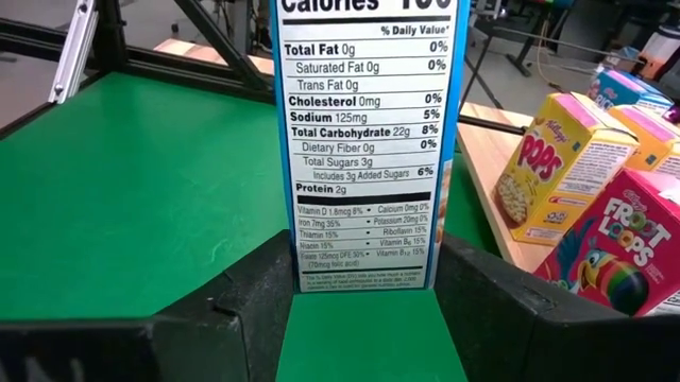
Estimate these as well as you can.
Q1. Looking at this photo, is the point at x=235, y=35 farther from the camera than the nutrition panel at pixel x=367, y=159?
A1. yes

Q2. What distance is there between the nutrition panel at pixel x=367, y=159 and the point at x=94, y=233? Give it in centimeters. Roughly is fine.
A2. It comes to 30 cm.

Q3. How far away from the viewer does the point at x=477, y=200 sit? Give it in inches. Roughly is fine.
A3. Maybe 17 in.

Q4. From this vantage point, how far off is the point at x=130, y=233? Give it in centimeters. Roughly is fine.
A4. Maybe 30 cm.

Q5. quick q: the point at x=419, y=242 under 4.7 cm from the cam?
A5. no

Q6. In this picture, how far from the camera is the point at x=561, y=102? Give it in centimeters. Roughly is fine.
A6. That's 29 cm.

